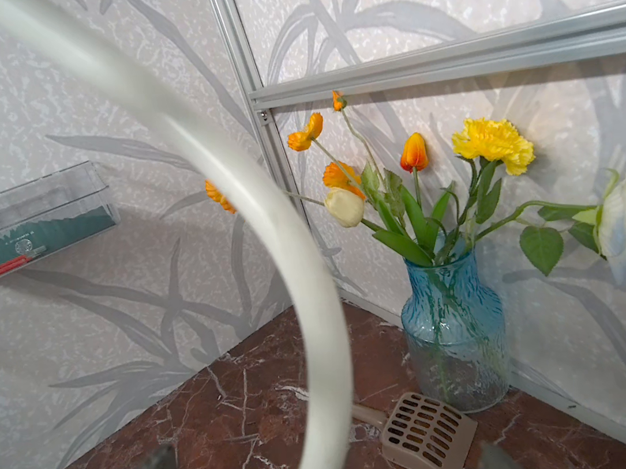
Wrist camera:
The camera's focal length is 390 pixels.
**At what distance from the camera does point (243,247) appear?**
Around 0.798 m.

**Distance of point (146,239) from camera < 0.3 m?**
No.

